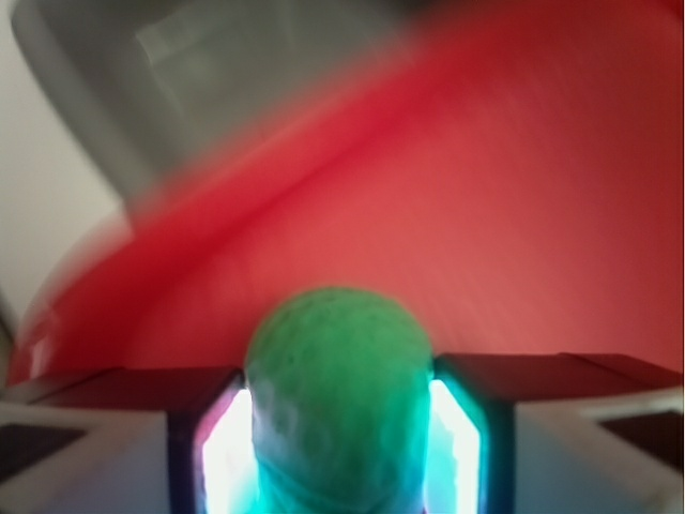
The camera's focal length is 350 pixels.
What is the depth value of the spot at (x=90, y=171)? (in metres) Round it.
0.17

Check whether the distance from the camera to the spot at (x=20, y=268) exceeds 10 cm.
Yes

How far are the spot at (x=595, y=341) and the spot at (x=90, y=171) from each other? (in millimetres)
249

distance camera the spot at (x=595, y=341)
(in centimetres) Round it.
14

